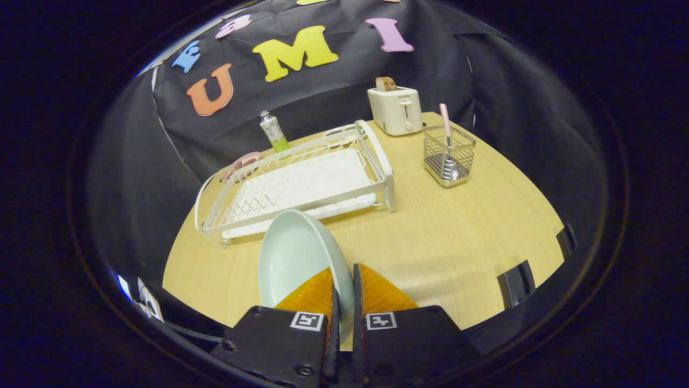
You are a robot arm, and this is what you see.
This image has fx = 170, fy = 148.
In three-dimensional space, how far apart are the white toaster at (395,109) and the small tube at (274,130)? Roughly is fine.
39 centimetres
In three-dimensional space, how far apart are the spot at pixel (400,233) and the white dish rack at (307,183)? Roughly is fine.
26 centimetres
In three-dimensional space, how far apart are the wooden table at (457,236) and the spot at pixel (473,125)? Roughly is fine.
95 centimetres
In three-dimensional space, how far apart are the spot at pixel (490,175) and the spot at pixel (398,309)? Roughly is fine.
39 centimetres
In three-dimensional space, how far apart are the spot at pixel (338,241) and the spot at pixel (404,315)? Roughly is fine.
22 centimetres
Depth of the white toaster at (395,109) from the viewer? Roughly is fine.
42 centimetres
